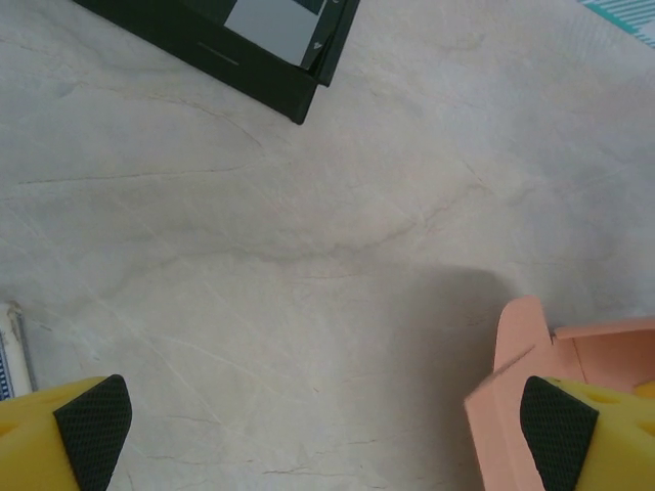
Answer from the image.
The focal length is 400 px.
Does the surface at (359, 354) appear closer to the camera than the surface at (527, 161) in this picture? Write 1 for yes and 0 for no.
1
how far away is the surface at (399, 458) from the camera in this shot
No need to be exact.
220 millimetres.
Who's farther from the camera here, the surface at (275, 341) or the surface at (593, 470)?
The surface at (275, 341).
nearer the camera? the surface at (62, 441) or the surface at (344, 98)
The surface at (62, 441).
